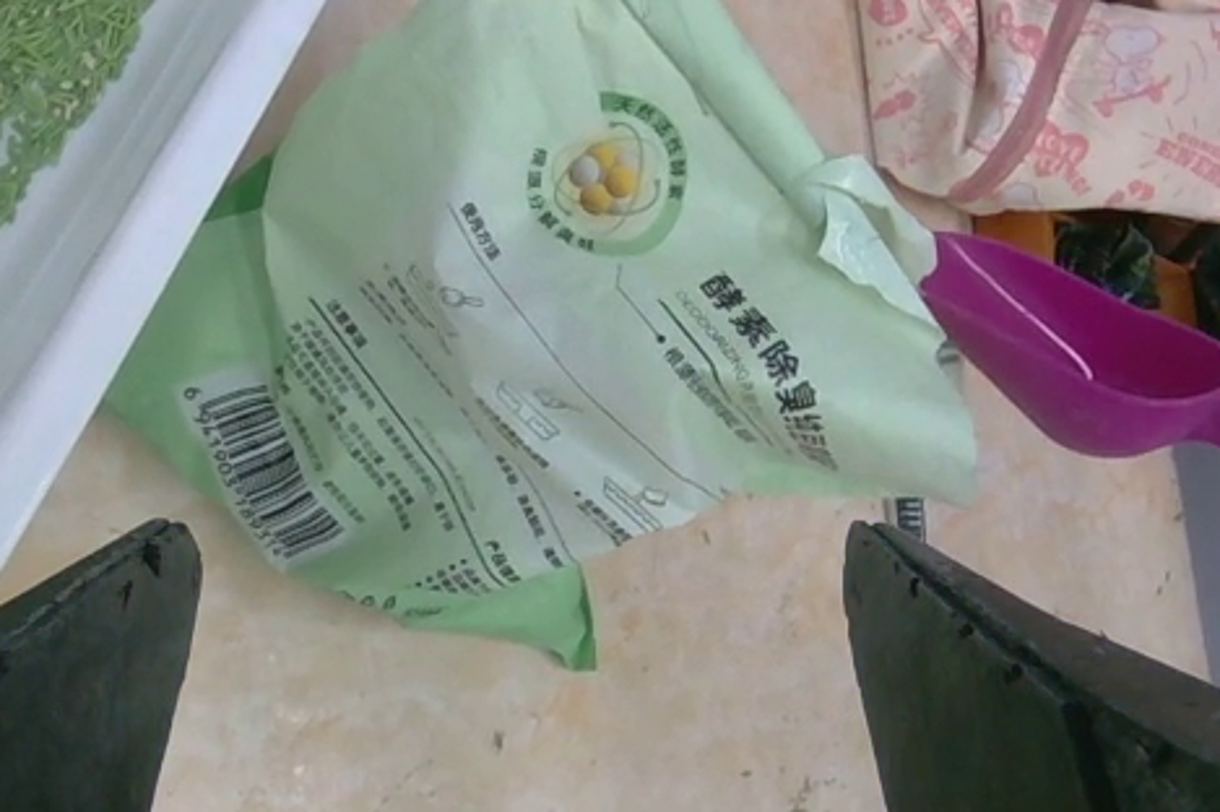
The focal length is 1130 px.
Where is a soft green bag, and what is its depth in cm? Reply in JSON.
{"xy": [542, 316], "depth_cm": 31.7}
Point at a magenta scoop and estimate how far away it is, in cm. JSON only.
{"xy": [1122, 381], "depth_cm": 36.5}
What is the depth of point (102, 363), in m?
0.250
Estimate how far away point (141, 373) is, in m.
0.357
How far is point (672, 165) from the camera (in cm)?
32.8
